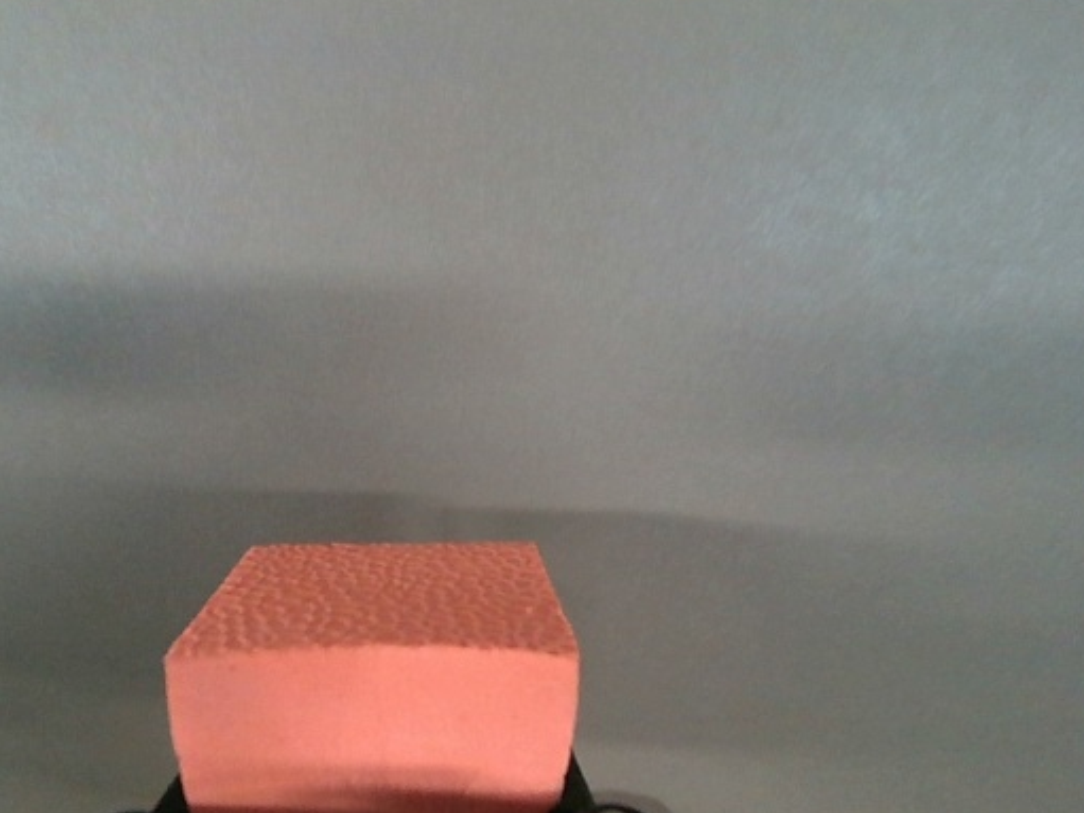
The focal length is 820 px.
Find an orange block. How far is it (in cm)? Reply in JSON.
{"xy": [374, 699], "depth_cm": 12.5}
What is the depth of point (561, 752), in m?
0.128
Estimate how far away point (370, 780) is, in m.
0.129
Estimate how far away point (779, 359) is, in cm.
21.3
